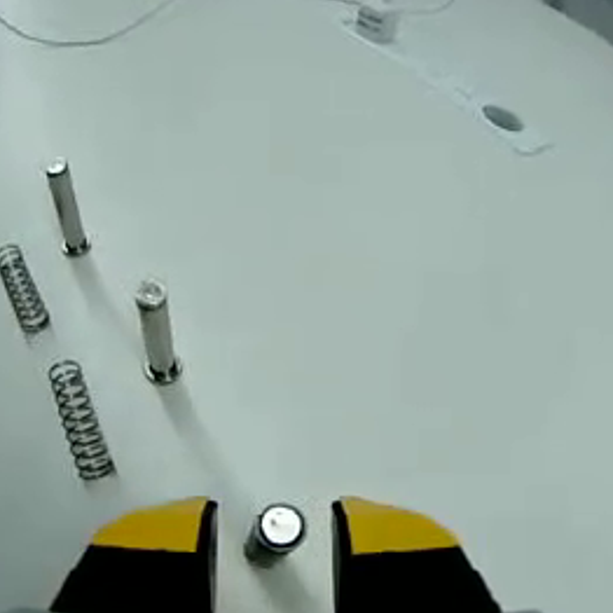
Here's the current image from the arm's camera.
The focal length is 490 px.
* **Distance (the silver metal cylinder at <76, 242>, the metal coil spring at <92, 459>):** 4.6 in
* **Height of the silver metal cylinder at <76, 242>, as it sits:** 2.2 in
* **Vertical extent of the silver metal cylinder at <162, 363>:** 2.3 in
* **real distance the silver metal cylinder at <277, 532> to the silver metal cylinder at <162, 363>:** 3.9 in
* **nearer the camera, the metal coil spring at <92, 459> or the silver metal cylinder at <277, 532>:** the silver metal cylinder
